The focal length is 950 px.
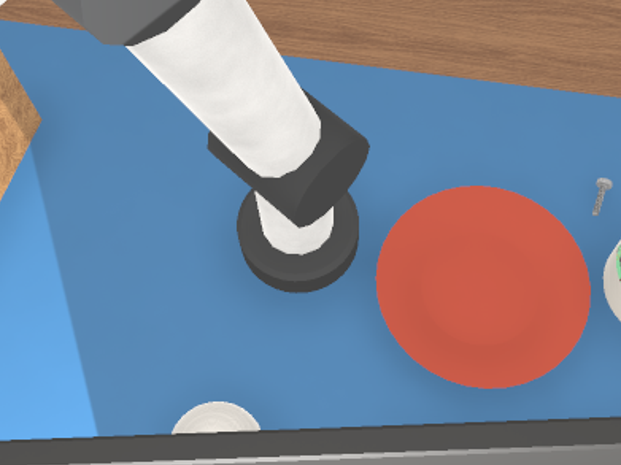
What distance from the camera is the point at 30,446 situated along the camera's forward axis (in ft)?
0.833

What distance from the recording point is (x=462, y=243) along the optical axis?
0.734m

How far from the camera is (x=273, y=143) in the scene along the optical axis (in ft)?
1.674

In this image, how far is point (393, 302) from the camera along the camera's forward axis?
708mm

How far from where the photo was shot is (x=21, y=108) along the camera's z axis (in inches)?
29.67

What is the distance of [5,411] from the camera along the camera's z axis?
2.305ft

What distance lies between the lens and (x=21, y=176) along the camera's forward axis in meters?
0.775
